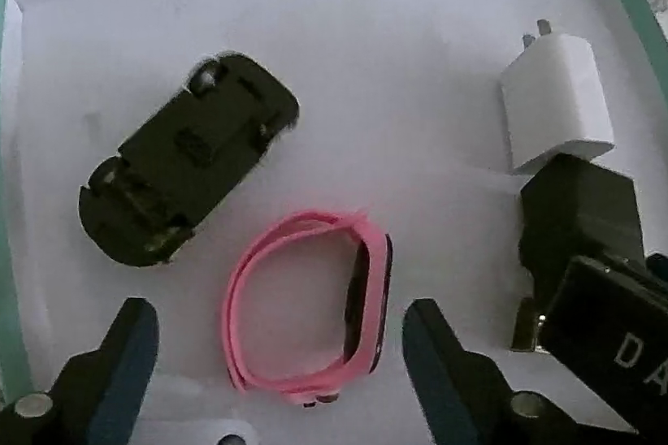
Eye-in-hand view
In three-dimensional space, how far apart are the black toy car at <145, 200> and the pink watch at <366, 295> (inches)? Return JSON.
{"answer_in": 2.8}

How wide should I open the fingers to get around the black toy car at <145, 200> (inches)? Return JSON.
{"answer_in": 1.3}

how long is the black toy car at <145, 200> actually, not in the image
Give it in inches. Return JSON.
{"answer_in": 3.0}

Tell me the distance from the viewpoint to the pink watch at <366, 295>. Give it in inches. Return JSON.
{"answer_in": 5.8}

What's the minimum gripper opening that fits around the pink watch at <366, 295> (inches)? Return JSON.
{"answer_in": 1.9}

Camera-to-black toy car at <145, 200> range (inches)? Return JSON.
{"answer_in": 5.7}

